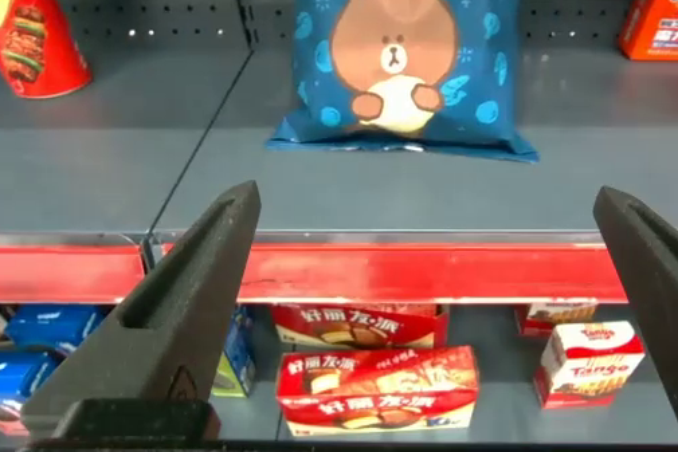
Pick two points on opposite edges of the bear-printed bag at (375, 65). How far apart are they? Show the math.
True span ≈ 14.7 cm
Edges: (293, 65), (516, 65)
Apparent span = 516 − 293 = 223 px
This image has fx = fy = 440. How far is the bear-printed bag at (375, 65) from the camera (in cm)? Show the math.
Distance from the camera = focal length × true span ÷ apparent span = 440 × 14.7 ÷ 223 = 29.0 cm
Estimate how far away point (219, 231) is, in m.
0.10
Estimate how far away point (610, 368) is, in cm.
51.6
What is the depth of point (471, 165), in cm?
30.9
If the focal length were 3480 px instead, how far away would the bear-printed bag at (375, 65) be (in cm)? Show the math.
Distance from the camera = focal length × true span ÷ apparent span = 3480 × 14.7 ÷ 223 = 229.4 cm
